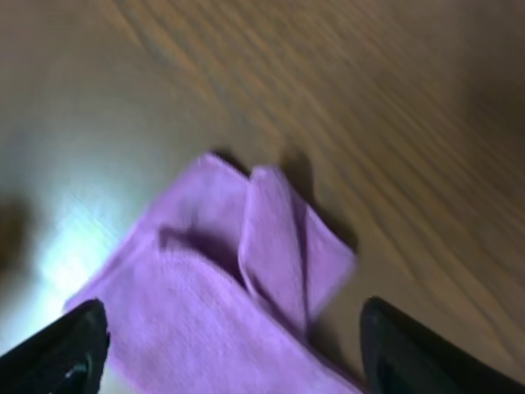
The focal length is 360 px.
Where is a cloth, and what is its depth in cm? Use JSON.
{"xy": [225, 271], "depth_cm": 26.2}
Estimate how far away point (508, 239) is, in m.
0.255
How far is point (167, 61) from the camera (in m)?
0.258
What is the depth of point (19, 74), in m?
0.263
